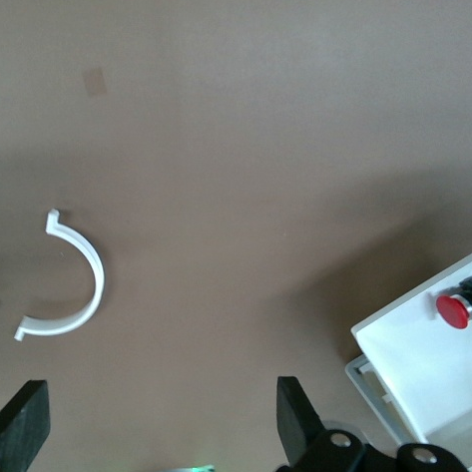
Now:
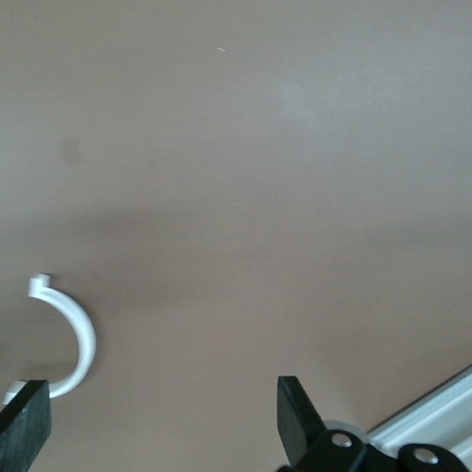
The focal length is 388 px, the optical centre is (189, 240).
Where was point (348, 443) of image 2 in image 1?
on the gripper
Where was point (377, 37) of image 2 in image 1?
out of view
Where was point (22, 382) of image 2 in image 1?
[29, 318]
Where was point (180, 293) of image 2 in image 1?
[193, 234]
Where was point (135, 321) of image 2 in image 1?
[147, 260]
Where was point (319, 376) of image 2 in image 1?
[313, 314]
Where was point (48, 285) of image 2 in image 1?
[59, 222]
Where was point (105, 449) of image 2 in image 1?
[109, 381]
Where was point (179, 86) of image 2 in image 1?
[210, 21]
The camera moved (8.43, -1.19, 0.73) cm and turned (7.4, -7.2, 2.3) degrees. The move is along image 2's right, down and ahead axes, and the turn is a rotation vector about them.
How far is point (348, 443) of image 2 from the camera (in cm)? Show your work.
Same point in image 1: it moves with the camera, so can't triangulate
Estimated depth ≈ 10.1 cm
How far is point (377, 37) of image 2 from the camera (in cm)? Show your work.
Same point in image 1: out of view, so can't triangulate
Estimated depth ≈ 43.7 cm
